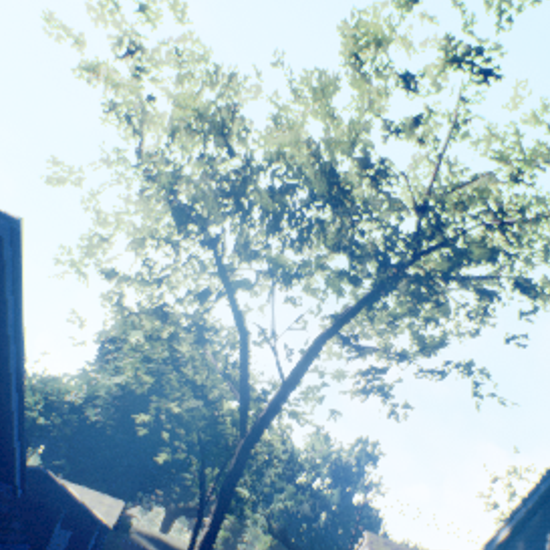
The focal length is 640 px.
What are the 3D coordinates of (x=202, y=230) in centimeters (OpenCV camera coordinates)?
(-258, -141, 2390)

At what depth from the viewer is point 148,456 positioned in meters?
71.1

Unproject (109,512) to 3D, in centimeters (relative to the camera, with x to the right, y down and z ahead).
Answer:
(-1280, 1868, 4836)

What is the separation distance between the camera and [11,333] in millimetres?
7514

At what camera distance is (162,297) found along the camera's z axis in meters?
22.8

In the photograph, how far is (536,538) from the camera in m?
14.9

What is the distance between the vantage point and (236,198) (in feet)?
66.4

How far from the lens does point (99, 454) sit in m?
64.0

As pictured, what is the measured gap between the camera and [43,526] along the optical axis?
45.9 meters

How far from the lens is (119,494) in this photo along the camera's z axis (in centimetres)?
6914

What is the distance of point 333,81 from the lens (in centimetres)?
1924

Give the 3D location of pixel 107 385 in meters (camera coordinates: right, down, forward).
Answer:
(-16.42, 11.32, 63.27)
